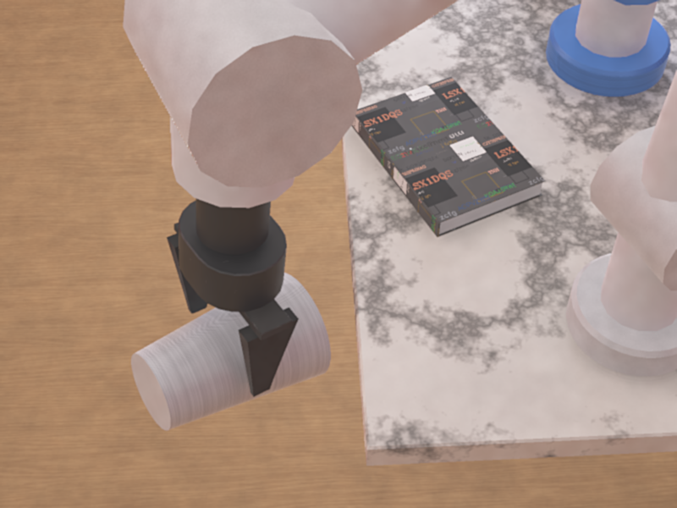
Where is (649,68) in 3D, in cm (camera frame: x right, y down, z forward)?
(32.8, -19.6, 108.8)

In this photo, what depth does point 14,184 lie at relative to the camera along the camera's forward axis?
2014 mm

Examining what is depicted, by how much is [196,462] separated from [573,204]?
2.776 ft

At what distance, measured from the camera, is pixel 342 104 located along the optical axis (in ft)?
1.62

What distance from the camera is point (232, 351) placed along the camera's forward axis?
25.40 inches

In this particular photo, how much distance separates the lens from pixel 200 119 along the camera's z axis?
460 millimetres

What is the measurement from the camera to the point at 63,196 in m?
1.99

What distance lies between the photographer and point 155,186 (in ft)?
6.59

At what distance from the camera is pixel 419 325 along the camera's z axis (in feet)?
2.99

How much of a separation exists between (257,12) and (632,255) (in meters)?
0.45

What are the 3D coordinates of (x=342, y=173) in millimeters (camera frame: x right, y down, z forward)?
(7, -159, 2032)

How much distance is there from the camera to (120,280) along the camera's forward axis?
1.85 meters

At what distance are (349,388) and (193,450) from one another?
0.27m

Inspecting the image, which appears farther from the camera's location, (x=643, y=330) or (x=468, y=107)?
(x=468, y=107)

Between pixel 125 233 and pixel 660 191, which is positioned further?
pixel 125 233

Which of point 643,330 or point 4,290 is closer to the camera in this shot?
point 643,330

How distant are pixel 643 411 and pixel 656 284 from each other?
113 millimetres
